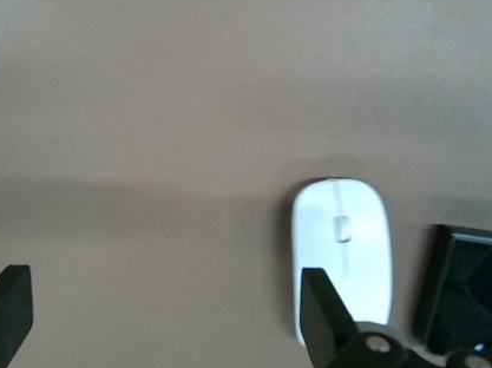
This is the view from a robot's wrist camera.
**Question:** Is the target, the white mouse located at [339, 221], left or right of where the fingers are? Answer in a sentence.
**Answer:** To bring the tool in line with the white mouse located at [339, 221], nudge it right.

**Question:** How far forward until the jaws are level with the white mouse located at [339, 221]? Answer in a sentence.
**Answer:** The remaining forward travel before the fingers are even with the white mouse located at [339, 221] is 4.1 in.

